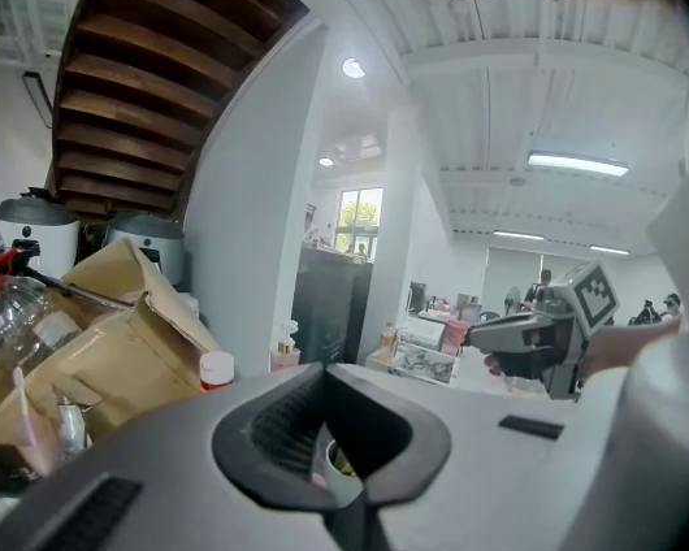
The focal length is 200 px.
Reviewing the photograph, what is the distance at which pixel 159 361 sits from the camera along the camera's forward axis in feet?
0.780

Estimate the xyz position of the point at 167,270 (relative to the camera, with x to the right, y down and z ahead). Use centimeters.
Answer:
(-108.1, -2.3, 92.6)

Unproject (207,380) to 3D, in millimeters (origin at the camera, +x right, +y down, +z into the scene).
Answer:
(-221, 175, 255)

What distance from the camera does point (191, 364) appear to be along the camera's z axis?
30.3 centimetres

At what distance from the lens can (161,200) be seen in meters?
1.417

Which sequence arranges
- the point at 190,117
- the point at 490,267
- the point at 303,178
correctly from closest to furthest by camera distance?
1. the point at 303,178
2. the point at 190,117
3. the point at 490,267

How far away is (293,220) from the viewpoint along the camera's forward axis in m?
0.745

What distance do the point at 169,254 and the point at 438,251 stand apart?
19.129ft

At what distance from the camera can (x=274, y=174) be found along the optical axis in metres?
0.791

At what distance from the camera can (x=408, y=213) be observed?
135.0 centimetres

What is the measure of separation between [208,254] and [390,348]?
1334 millimetres

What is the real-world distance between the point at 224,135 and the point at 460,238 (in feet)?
20.147

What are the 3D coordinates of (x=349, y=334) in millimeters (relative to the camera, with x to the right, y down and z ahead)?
(40, 475, 1542)

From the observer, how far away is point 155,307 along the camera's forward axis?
0.207m

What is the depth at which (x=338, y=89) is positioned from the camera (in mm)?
1289

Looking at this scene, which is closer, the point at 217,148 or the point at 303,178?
the point at 303,178

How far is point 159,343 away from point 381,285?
133.5 cm

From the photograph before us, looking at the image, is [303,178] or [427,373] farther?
[427,373]

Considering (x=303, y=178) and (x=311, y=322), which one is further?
(x=311, y=322)

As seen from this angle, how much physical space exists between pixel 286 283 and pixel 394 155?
137.1cm

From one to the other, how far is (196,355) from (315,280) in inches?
28.52

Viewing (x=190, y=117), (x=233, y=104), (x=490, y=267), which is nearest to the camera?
(x=190, y=117)

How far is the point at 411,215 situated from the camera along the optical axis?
1.341 metres
